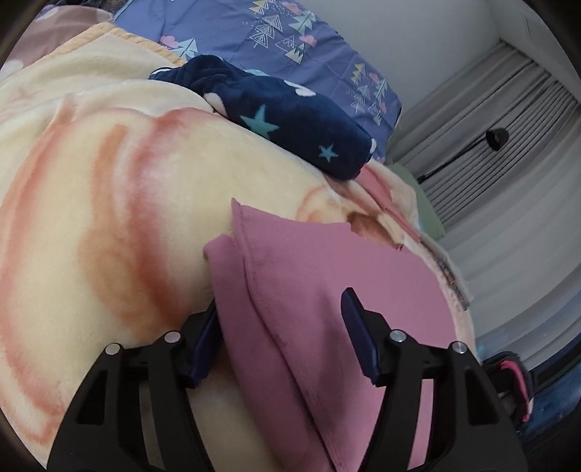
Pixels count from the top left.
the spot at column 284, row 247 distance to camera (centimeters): 13.9
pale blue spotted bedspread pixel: Not in this picture
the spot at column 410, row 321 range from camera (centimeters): 20.7
